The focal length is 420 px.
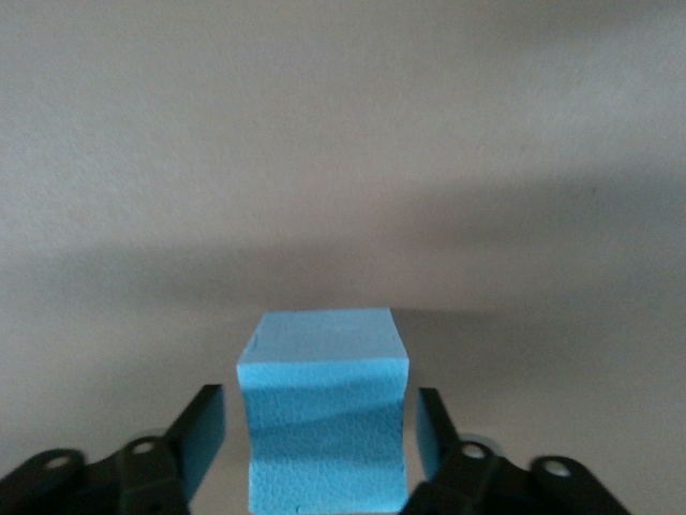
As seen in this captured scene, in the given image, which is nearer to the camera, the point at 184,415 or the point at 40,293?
the point at 184,415

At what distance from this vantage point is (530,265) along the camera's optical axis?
0.603 ft

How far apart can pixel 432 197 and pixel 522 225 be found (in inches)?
1.64

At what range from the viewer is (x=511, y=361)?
0.629 ft

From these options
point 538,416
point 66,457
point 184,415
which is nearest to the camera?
point 66,457

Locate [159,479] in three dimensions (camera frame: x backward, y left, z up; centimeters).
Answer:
(-9.2, 4.2, -4.9)

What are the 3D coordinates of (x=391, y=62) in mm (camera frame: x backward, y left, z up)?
(-169, -19, 81)

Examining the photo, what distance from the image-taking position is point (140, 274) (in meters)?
0.183

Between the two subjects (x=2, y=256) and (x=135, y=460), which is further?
(x=2, y=256)

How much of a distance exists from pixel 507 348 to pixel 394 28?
0.146m

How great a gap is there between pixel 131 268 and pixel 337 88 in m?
0.118

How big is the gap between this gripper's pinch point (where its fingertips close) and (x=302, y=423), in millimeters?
25

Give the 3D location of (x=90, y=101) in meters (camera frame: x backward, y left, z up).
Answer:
(-0.170, 0.106, 0.066)

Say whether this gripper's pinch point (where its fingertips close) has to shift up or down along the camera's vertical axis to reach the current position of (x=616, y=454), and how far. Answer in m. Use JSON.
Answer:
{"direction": "down", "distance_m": 0.031}

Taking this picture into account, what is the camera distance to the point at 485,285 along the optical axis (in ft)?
0.607

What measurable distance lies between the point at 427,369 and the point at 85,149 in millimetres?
177

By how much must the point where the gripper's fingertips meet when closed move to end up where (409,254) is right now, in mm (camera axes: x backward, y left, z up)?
(-18, -38, 65)

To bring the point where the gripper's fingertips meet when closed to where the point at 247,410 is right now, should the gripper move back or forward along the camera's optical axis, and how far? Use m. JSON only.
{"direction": "back", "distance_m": 0.025}

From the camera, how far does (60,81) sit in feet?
0.554

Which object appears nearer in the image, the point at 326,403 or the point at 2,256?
the point at 326,403

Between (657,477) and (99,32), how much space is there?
1.058 ft

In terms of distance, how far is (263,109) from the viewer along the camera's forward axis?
0.563 ft

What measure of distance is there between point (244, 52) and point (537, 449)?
223 millimetres

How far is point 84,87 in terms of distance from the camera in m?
0.169

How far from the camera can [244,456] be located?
200mm

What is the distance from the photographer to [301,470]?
14.3 centimetres

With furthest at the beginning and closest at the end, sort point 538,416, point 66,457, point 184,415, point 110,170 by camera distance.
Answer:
1. point 538,416
2. point 110,170
3. point 184,415
4. point 66,457
